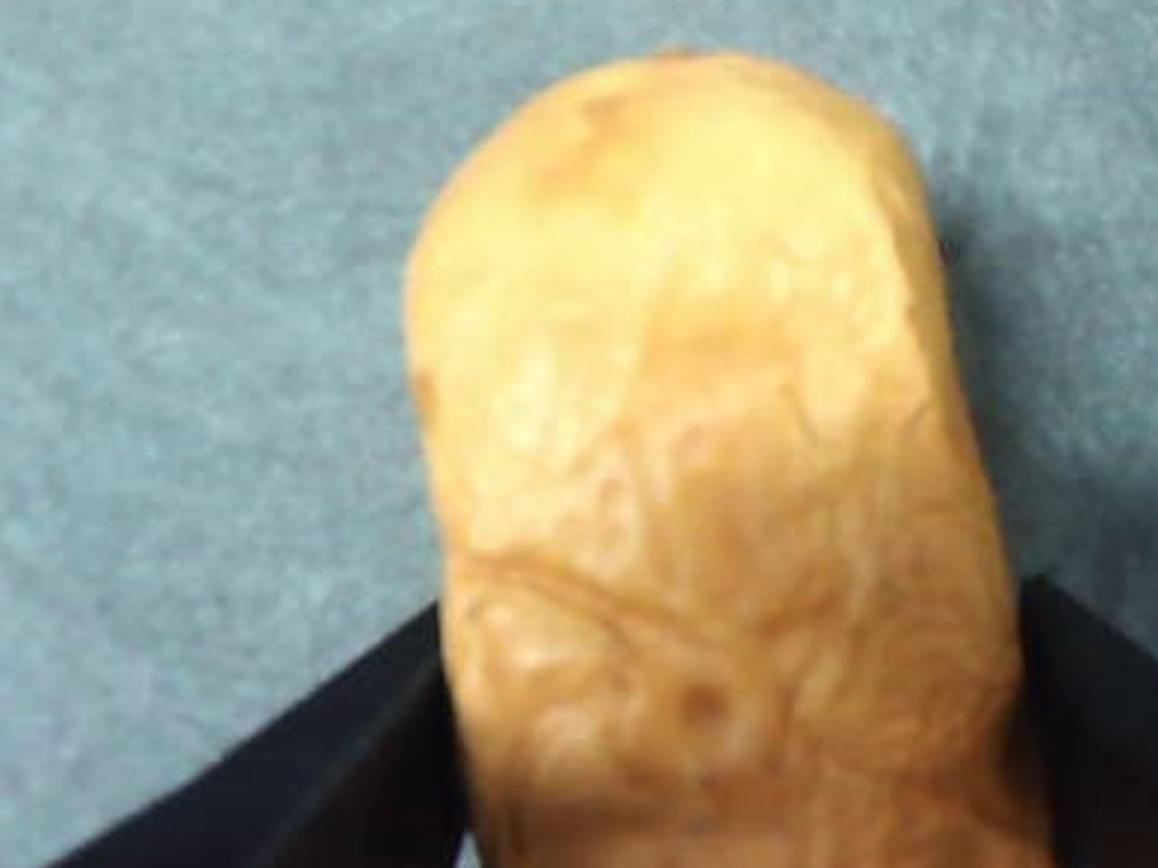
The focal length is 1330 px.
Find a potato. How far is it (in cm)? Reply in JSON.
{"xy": [710, 583], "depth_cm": 9.6}
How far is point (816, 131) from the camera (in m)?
0.106
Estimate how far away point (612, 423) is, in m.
0.096
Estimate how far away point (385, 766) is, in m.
0.095
